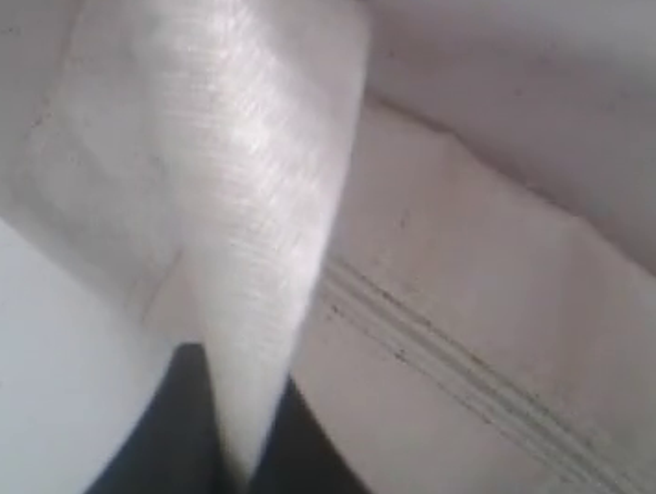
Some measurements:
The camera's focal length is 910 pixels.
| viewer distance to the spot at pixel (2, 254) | 26.1 centimetres |
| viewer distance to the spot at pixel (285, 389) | 10.6 centimetres |
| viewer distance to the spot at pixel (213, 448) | 9.5 centimetres |
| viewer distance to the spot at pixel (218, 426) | 9.8 centimetres |
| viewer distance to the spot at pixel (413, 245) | 22.7 centimetres |
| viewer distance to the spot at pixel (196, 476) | 8.7 centimetres |
